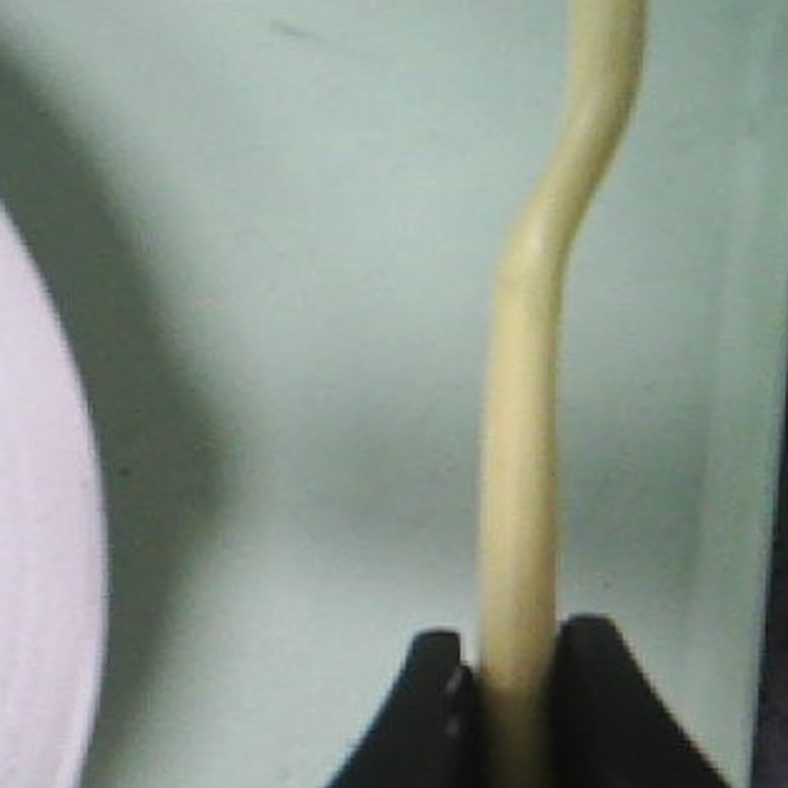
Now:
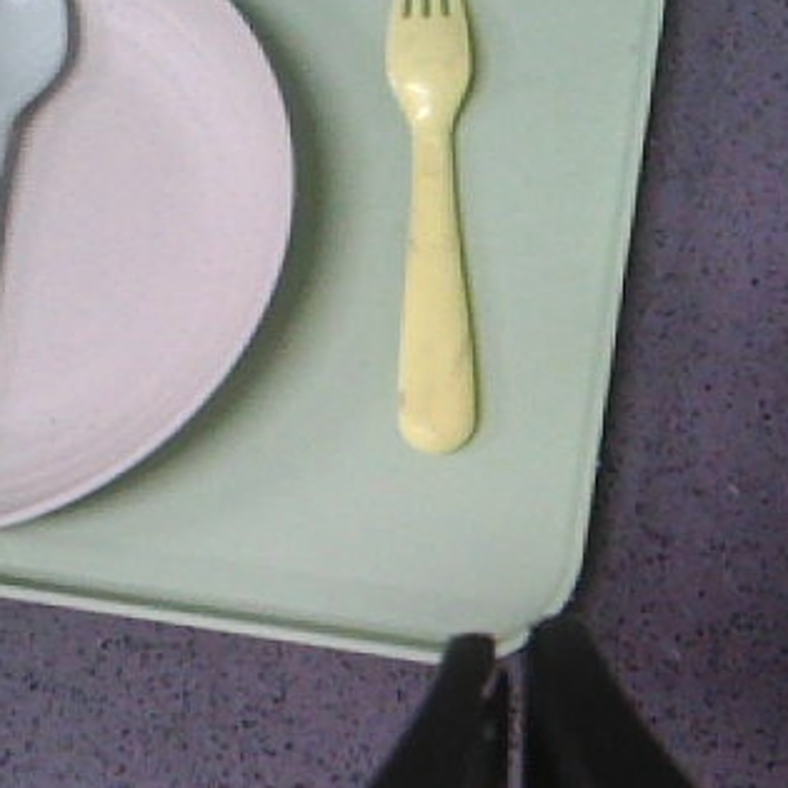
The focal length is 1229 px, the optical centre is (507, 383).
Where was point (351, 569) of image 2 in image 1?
out of view
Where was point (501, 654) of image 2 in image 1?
on the gripper
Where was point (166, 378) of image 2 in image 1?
out of view
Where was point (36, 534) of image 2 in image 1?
out of view
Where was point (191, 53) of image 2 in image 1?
out of view
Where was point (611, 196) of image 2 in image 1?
[723, 435]
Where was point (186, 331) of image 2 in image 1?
out of view
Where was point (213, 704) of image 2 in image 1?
out of view
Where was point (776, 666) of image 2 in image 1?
out of view
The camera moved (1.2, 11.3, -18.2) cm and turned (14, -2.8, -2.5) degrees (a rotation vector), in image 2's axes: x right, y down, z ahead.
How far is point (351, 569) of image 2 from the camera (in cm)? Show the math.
Same point in image 1: out of view, so can't triangulate
Estimated depth ~ 34.4 cm
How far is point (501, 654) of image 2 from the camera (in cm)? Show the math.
Same point in image 1: it moves with the camera, so can't triangulate
Estimated depth ~ 10.6 cm
